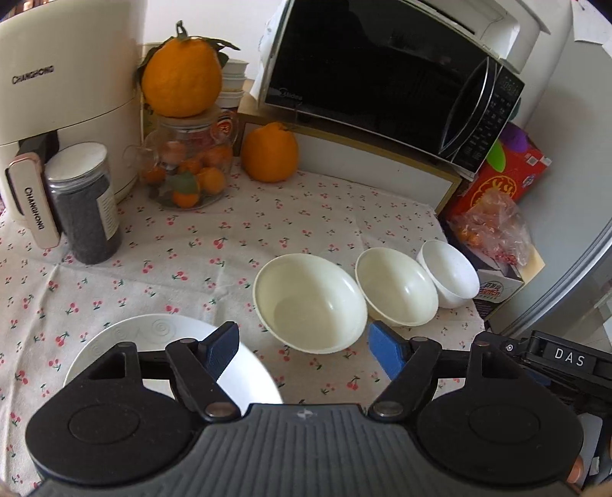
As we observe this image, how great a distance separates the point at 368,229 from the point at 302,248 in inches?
5.09

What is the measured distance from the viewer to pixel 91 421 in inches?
1.73

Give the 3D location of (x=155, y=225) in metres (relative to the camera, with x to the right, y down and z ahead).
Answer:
(-0.180, -0.042, 0.312)

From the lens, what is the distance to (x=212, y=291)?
0.281 meters

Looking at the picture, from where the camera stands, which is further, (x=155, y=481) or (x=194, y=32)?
(x=194, y=32)

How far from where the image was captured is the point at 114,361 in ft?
0.250

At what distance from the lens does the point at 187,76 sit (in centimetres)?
22.3

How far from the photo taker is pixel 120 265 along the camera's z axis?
0.265 m

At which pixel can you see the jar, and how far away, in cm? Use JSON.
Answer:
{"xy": [187, 168], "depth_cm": 32.4}

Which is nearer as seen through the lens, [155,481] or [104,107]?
[155,481]

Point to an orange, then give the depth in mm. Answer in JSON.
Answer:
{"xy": [181, 77], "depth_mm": 221}

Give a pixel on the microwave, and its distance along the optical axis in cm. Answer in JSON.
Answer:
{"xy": [382, 69], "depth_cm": 35.0}

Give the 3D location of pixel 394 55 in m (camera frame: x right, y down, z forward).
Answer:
(0.137, -0.308, 0.332)

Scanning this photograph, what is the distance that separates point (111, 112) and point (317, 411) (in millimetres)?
330

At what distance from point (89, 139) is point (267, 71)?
262mm

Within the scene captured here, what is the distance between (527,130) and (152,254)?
3.486 feet

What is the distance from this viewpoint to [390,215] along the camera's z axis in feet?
1.602

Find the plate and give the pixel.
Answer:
(152, 344)

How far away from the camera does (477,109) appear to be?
0.379m

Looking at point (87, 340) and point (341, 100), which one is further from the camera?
point (341, 100)

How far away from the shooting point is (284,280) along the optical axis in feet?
0.964

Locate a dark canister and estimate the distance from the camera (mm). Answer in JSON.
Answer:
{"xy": [86, 206], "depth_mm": 208}
